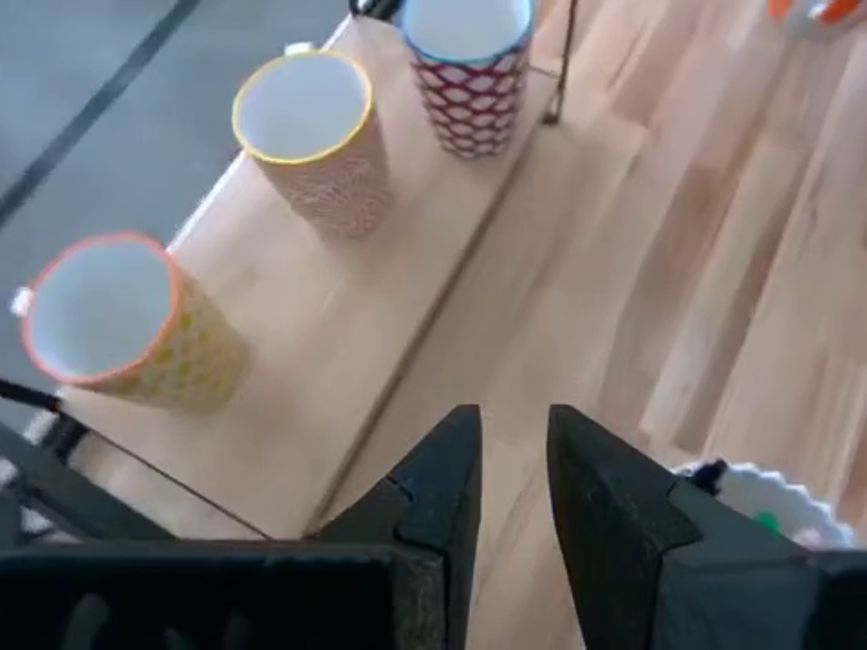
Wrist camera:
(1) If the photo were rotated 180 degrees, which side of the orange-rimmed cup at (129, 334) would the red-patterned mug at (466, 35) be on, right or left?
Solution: Left
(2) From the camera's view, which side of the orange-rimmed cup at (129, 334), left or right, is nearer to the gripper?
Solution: Right
